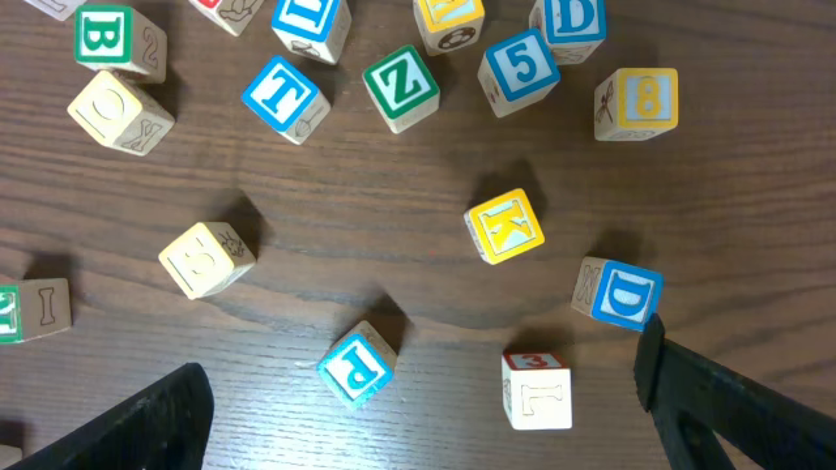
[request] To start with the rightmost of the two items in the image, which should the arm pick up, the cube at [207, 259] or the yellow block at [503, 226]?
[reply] The yellow block
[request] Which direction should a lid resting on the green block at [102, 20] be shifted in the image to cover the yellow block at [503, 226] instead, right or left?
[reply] Right
